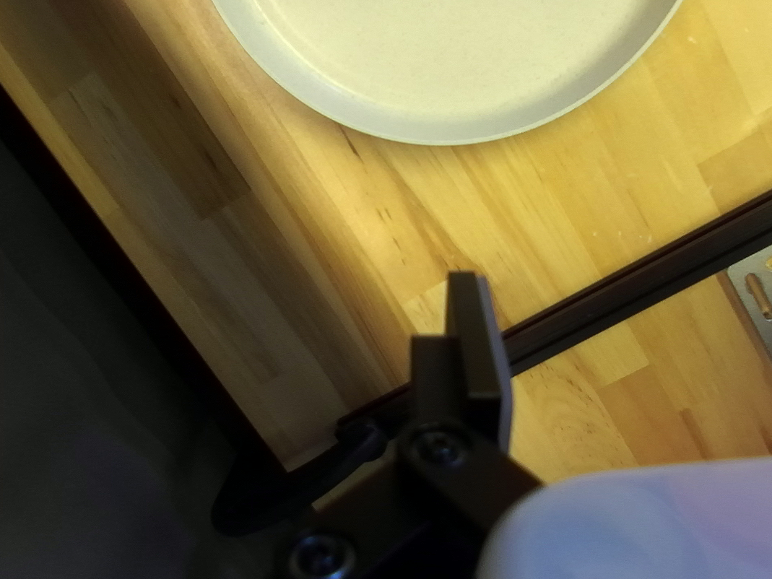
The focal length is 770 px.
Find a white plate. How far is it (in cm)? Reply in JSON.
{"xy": [442, 17], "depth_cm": 38.2}
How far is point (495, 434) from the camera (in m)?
0.111
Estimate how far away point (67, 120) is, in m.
0.415
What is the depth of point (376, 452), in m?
0.455
